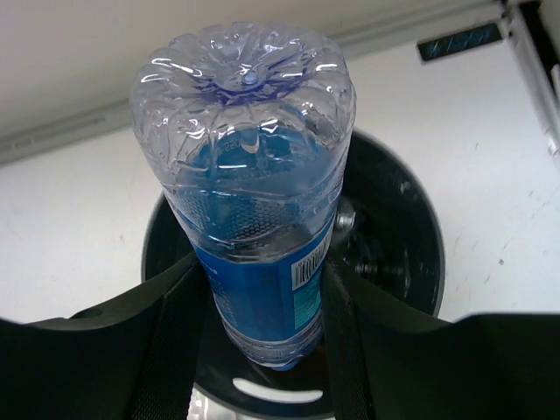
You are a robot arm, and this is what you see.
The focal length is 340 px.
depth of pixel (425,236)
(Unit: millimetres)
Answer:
212 mm.
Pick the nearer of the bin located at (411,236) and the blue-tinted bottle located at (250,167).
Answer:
The blue-tinted bottle.
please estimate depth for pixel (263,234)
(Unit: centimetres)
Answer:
10.0 cm.
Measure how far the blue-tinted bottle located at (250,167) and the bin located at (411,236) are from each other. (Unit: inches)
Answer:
6.4 in.
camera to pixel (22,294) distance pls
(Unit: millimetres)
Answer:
513 mm.
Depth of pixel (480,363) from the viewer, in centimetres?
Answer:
3.2 cm.
